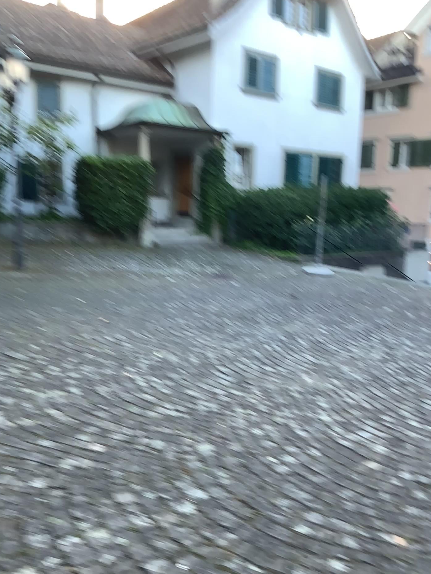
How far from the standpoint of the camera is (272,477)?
2.53 meters

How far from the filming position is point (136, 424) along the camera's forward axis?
3.00 metres

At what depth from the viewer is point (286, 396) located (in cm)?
374

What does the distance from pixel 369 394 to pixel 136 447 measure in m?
2.06

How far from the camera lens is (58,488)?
2253 mm

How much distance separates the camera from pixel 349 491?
8.09ft

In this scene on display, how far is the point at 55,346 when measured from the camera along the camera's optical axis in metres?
4.40

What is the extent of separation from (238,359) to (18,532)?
2.80 metres

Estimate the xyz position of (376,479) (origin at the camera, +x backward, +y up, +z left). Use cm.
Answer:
(-260, -102, -85)

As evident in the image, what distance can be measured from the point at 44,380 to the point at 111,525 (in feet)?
5.84

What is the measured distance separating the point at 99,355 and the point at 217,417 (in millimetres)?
1469

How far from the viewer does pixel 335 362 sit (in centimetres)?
474

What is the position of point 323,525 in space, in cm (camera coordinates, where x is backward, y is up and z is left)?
(-216, -105, -47)

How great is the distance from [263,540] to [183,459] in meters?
0.72

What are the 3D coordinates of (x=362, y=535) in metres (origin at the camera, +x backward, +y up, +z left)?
(-2.12, -1.07, -0.63)

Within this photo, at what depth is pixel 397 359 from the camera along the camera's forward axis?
4905 mm

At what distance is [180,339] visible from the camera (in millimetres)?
5002

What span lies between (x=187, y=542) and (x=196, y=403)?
4.81 ft
